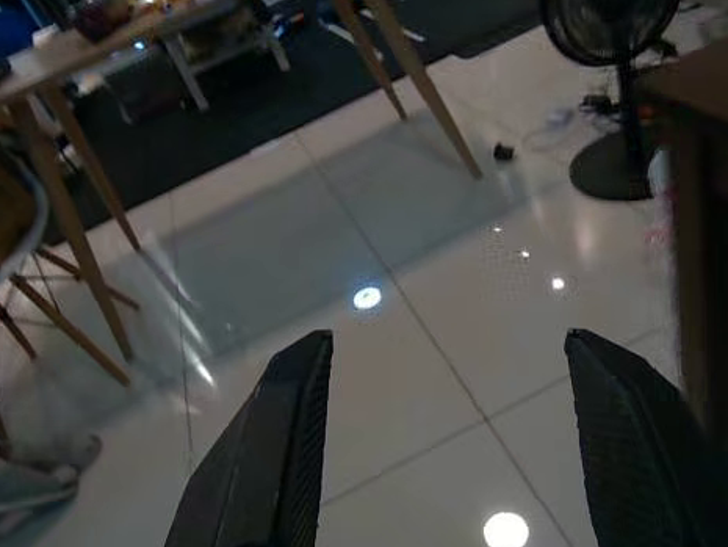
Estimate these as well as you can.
### whats closer to the camera the spot at (19,74) or the spot at (614,365)
It looks like the spot at (614,365) is nearer.

### So is the spot at (697,488) further from the camera than 20cm, would you say? (Y/N)
N.

### what depth is the spot at (583,383) at
No need to be exact.
I'd estimate 11cm.

### Can you see whether the spot at (606,14) or the spot at (86,35) is farther from the camera?
The spot at (86,35) is more distant.

### If you stretched a string from the spot at (19,74) straight to the spot at (606,14), how long would it be? No need to be exact.
My estimate is 127cm.

